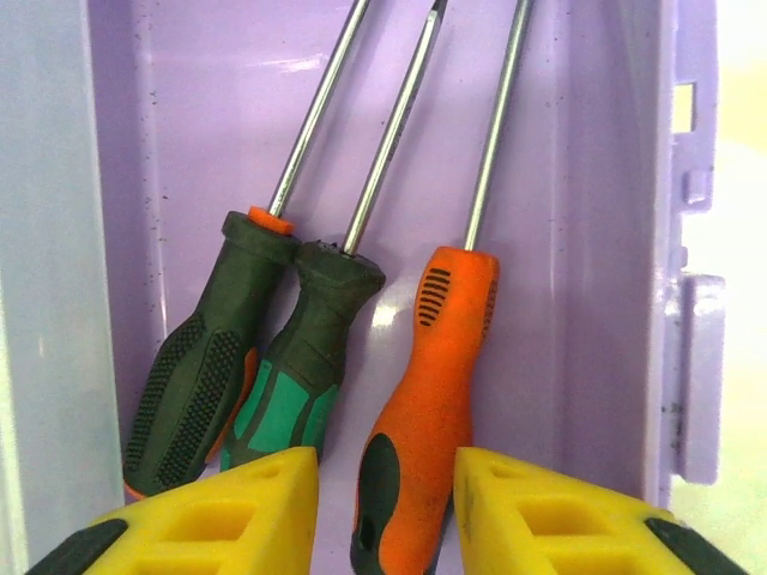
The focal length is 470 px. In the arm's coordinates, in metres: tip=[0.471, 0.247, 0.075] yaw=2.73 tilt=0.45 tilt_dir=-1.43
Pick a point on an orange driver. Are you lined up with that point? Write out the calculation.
Orange driver: pixel (426, 383)
Going straight down, the gripper lands at: (415, 418)
Gap right in the picture: about 0.002 m
Gap up in the picture: about 0.008 m
Picture right, in the arm's axes = (cos(yaw), sin(yaw)) = (cos(2.73), sin(2.73)) = (-0.916, 0.400)
Picture up, in the arm's axes = (-sin(yaw), cos(yaw)) = (-0.400, -0.916)
Move = gap right * picture right + gap up * picture up = 0.002 * (-0.916, 0.400) + 0.008 * (-0.400, -0.916) = (-0.005, -0.007) m
Goal = tip + move = (0.471, 0.247) + (-0.005, -0.007) = (0.466, 0.240) m
Length of the move = sqrt((-0.005)^2 + (-0.007)^2) = 0.009 m
Lined up (within 0.02 m)? 0.009 < 0.02, so yes
